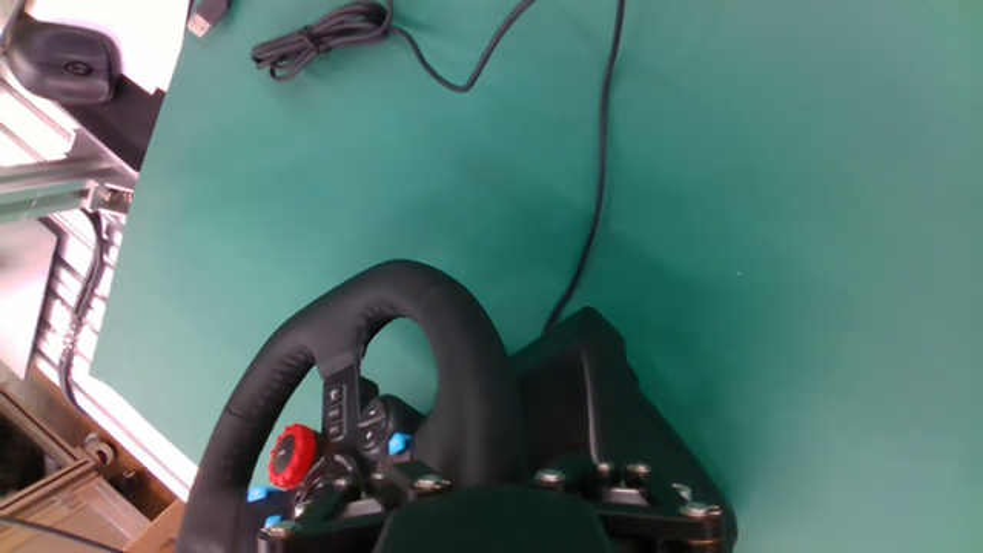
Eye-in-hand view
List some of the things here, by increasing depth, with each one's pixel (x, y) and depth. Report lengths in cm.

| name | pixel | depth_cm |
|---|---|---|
| black racing steering wheel | [472, 433] | 27.8 |
| black coiled cable | [291, 43] | 44.1 |

